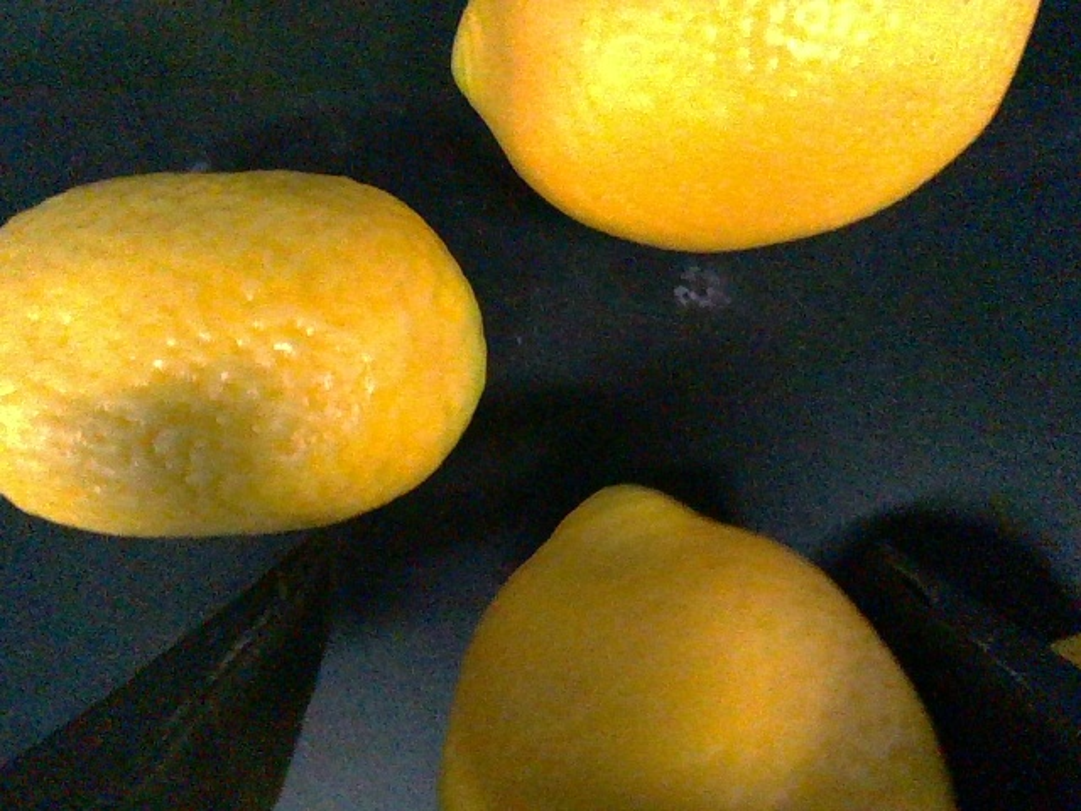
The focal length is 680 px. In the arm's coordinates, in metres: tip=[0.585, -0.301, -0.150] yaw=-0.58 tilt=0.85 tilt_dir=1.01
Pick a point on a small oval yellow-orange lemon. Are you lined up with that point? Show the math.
Small oval yellow-orange lemon: pixel (676, 676)
Where the gripper would land, going straight down: (592, 564)
Gap right in the picture ≈ 0.007 m
Gap up in the picture ≈ -0.014 m
Picture right, in the arm's axes = (cos(yaw), sin(yaw)) = (cos(-0.58), sin(-0.58)) = (0.836, -0.548)
Picture up, in the arm's axes = (-sin(yaw), cos(yaw)) = (0.548, 0.836)
Move = gap right * picture right + gap up * picture up = 0.007 * (0.836, -0.548) + (-0.014) * (0.548, 0.836) = (-0.002, -0.016) m
Target = tip + move = (0.585, -0.301) + (-0.002, -0.016) = (0.583, -0.317) m
Length of the move = sqrt((-0.002)^2 + (-0.016)^2) = 0.016 m
Lined up (within 0.02 m)? 0.016 < 0.02, so yes
